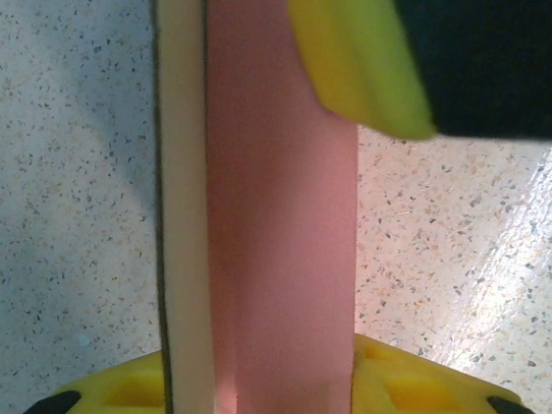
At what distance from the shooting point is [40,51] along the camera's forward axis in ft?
0.72

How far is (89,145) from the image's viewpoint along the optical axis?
21.7 centimetres

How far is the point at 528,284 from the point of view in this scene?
0.18 m

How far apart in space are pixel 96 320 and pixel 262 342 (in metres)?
0.19

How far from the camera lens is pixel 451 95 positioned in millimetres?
35

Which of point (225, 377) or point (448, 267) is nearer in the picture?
point (225, 377)

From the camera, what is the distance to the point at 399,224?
188 mm

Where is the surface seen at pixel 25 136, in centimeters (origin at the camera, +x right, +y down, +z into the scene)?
(-14.8, -4.2, 22.4)

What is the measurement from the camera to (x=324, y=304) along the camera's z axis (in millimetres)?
62

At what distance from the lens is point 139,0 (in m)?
0.21

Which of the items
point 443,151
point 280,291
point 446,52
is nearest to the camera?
point 446,52

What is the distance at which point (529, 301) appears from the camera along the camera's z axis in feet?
0.58

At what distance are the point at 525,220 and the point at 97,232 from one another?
22.3 cm

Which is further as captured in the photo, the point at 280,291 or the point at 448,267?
the point at 448,267

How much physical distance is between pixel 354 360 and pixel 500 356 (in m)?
0.15

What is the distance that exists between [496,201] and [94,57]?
0.22 metres

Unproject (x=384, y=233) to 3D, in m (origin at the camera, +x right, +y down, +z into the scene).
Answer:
(0.054, 0.013, 0.189)

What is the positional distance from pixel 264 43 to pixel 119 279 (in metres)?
0.20

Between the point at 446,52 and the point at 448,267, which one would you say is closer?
the point at 446,52

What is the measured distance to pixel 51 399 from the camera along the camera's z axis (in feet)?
0.20

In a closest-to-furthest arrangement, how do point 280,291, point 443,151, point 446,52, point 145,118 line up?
point 446,52 < point 280,291 < point 443,151 < point 145,118

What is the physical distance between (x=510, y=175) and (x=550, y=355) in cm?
8.7

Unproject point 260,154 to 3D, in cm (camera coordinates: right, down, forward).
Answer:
(-0.2, -0.8, 5.7)
